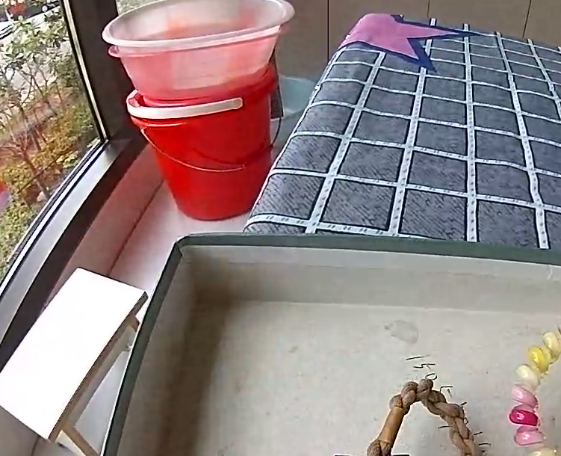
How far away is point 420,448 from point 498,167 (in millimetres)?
191

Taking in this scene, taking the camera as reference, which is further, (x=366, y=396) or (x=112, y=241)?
(x=112, y=241)

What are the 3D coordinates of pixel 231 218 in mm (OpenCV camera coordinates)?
(-119, -25, 1130)

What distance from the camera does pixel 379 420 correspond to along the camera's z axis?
0.479 ft

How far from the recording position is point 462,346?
164 mm

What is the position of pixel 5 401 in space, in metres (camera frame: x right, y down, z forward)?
(-0.450, 0.231, 0.602)

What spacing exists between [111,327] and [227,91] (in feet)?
1.66

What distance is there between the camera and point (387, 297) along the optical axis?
184 mm

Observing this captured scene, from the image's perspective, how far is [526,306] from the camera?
0.566 feet

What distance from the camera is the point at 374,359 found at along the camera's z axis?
0.17m

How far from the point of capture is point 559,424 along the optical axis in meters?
0.13

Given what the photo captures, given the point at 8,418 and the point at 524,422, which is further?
the point at 8,418

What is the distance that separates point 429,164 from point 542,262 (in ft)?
0.39

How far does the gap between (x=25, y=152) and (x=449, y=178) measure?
0.88 metres

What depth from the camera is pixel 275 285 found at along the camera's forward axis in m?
0.19

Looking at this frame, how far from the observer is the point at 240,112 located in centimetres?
93.9

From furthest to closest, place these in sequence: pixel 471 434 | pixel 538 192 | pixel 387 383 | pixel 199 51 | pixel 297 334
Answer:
pixel 199 51, pixel 538 192, pixel 297 334, pixel 387 383, pixel 471 434

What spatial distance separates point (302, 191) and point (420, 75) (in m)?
0.19

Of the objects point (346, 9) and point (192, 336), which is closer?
point (192, 336)

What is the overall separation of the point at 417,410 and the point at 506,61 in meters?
0.40

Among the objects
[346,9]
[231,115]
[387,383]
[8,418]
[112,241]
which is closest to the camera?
[387,383]

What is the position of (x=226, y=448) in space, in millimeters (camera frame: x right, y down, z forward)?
(-21, 74, 147)

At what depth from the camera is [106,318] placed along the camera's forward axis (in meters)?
0.69
